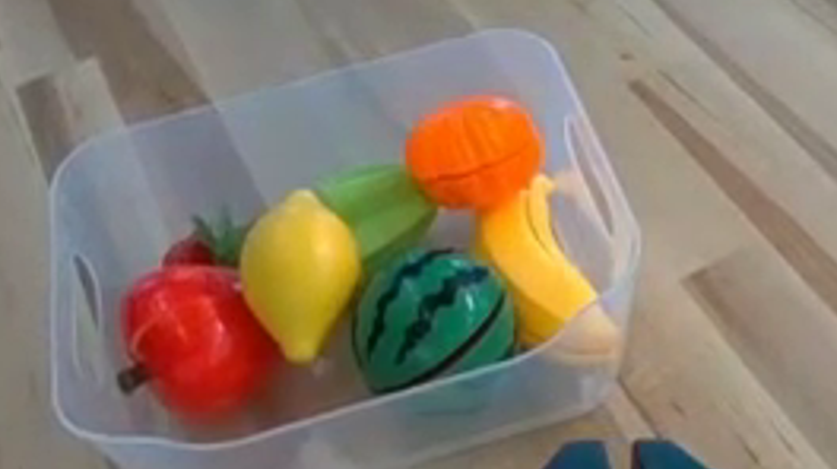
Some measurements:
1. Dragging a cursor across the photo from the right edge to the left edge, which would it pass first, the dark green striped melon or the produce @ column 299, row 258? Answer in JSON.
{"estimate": "the dark green striped melon"}
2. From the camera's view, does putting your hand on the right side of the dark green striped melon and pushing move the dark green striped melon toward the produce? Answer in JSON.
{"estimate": "yes"}
